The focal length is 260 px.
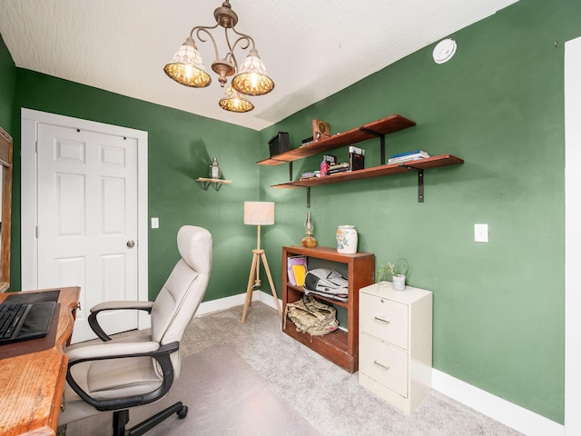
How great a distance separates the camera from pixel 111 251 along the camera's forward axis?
8.56ft

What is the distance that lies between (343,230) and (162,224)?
204cm

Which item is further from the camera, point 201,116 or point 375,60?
point 201,116

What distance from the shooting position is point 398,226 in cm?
209

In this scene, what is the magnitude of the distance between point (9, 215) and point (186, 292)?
6.27 feet

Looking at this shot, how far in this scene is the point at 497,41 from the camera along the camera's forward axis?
1.59 meters

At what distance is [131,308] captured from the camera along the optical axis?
162 cm

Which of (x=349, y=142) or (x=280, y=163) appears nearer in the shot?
(x=349, y=142)

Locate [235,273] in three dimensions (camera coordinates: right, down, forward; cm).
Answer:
(-75, 76, 347)

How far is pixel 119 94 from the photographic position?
264cm

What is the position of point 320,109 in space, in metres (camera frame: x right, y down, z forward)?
(0.33, -1.17, 2.76)

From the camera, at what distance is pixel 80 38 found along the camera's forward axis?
1.81 meters

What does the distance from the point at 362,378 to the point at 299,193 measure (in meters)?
1.94

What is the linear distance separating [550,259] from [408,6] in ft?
5.46

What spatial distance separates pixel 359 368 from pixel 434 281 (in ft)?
2.76

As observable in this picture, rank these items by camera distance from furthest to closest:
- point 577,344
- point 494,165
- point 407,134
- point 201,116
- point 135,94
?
point 201,116 > point 135,94 > point 407,134 > point 494,165 > point 577,344

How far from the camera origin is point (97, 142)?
253cm

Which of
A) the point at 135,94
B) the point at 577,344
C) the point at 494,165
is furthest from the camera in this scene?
the point at 135,94

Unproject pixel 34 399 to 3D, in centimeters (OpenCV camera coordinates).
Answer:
(-63, 45, 63)

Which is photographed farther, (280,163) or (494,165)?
(280,163)

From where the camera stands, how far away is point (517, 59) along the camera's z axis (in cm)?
151

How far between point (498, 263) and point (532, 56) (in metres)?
1.22

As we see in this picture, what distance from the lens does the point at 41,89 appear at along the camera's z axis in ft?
7.43
